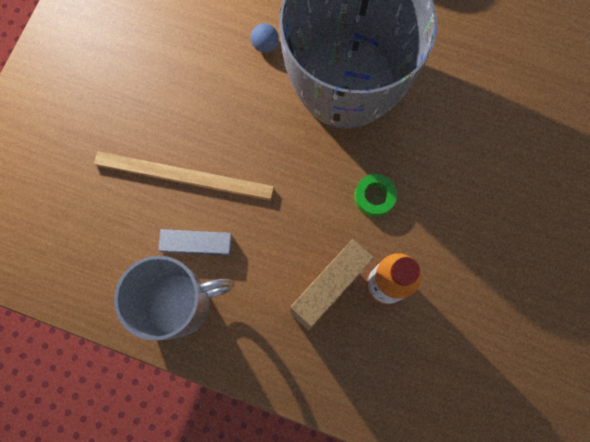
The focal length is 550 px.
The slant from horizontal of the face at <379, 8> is 82 degrees.
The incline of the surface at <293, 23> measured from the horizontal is 84 degrees.
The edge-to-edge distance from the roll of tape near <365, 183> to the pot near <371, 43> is 6.9 cm.
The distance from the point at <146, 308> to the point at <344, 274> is 27.3 cm.
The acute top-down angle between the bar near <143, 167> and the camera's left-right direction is 12 degrees.
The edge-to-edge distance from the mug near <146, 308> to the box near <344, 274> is 7.4 cm.
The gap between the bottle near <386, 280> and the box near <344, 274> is 1.1 cm.
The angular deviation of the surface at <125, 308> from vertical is 2 degrees.
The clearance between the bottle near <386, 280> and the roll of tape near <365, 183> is 6.6 cm.
